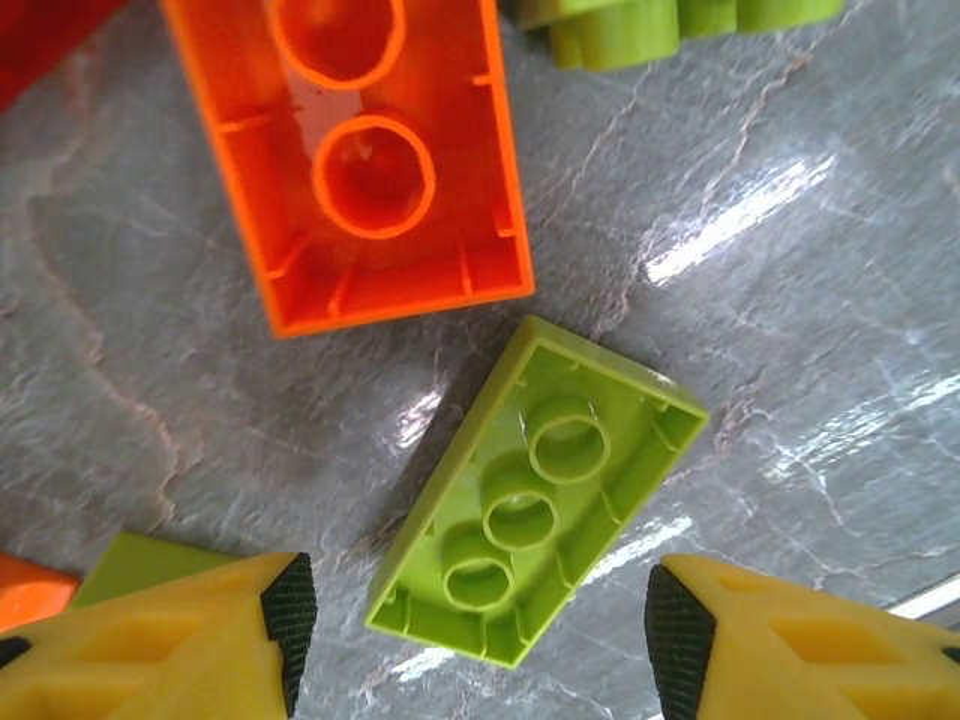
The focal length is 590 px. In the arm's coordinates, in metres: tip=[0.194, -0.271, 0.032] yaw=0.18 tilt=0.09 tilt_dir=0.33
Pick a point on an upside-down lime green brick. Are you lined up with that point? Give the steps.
Upside-down lime green brick: pixel (533, 495)
Where the gripper would land: (475, 537)
Gap right in the image ≈ 0.010 m
Gap up in the image ≈ 0.009 m
Image right, in the arm's axes = (cos(yaw), sin(yaw)) = (cos(0.18), sin(0.18)) = (0.984, 0.179)
Image up, in the arm's axes = (-sin(yaw), cos(yaw)) = (-0.179, 0.984)
Move = gap right · image right + gap up · image up = 0.010 · (0.984, 0.179) + 0.009 · (-0.179, 0.984) = (0.008, 0.011) m
Goal = tip + move = (0.194, -0.271) + (0.008, 0.011) = (0.202, -0.260) m
Length of the move = √(0.008² + 0.011²) = 0.014 m
Lined up (within 0.02 m)? 0.014 < 0.02, so yes
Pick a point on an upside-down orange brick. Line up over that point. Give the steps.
Upside-down orange brick: pixel (366, 149)
Where the gripper would land: (475, 537)
Gap right in the image ≈ -0.013 m
Gap up in the image ≈ 0.063 m
Image right, in the arm's axes = (cos(yaw), sin(yaw)) = (cos(0.18), sin(0.18)) = (0.984, 0.179)
Image up, in the arm's axes = (-sin(yaw), cos(yaw)) = (-0.179, 0.984)
Move = gap right · image right + gap up · image up = -0.013 · (0.984, 0.179) + 0.063 · (-0.179, 0.984) = (-0.024, 0.060) m
Goal = tip + move = (0.194, -0.271) + (-0.024, 0.060) = (0.170, -0.211) m
Length of the move = √((-0.024)² + 0.060²) = 0.065 m
Lined up before the move (within 0.02 m)? 0.065 ≥ 0.02, so no
